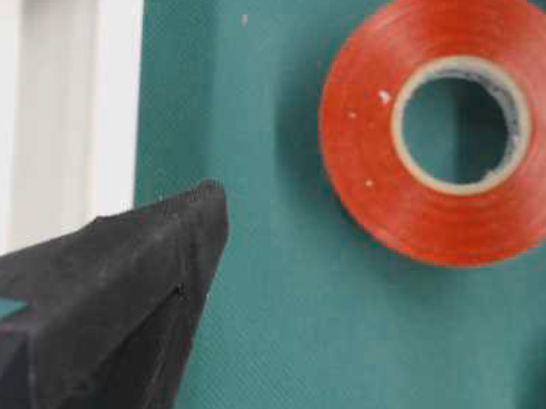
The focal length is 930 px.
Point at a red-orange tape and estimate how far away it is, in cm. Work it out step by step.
Location: (472, 32)
Edges: (374, 235), (544, 13)
Size in the image = sqrt((544 - 374)**2 + (235 - 13)**2) = 280 px
True size ~ 7.4 cm
Depth = focal length * true size / size in the image = 930 * 7.4 / 280 = 24.6 cm
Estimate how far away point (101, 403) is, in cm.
13.4
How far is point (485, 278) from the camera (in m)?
0.257
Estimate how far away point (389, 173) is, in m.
0.241
